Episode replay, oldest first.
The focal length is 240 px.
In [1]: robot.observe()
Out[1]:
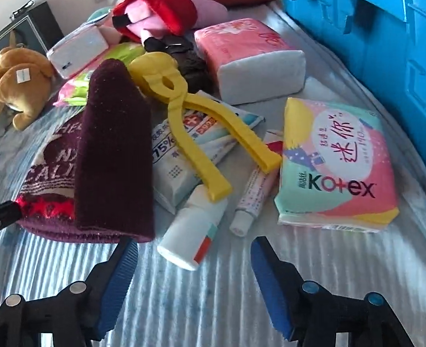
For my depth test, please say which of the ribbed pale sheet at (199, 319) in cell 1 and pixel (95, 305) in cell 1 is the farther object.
The ribbed pale sheet at (199, 319) in cell 1 is further away.
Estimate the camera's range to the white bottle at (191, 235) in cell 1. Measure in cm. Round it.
The camera is 13 cm from the white bottle at (191, 235) in cell 1.
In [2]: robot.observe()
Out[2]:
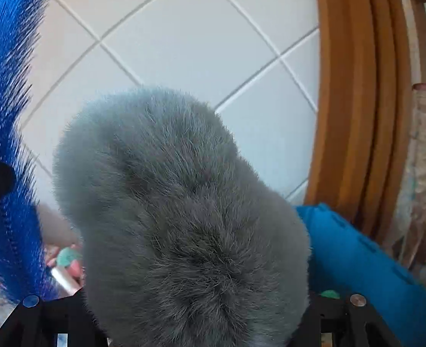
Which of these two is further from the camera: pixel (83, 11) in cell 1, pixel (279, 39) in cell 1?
Pixel (83, 11) in cell 1, by depth.
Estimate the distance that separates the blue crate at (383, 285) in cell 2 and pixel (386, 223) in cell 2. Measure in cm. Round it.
I'd say 68 cm.
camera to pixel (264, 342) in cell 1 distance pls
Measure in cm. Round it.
Maybe 11 cm.
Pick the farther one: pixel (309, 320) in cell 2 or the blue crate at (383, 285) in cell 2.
The blue crate at (383, 285) in cell 2, by depth.
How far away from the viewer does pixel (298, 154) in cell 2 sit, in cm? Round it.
The camera is 80 cm from pixel (298, 154) in cell 2.
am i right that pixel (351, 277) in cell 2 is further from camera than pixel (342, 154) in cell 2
No
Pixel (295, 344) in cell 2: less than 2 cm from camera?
No
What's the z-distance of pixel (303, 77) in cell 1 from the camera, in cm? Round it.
That's 20 cm.
